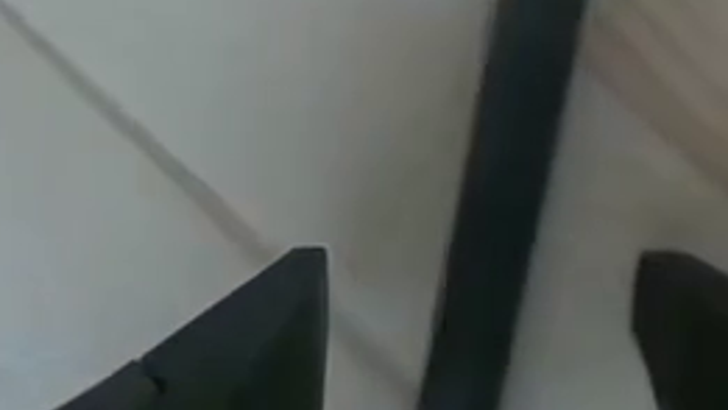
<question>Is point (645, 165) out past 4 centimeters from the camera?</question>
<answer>Yes</answer>
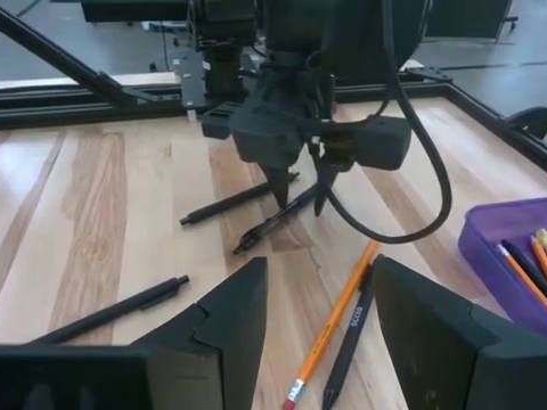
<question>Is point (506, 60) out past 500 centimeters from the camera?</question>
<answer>No</answer>
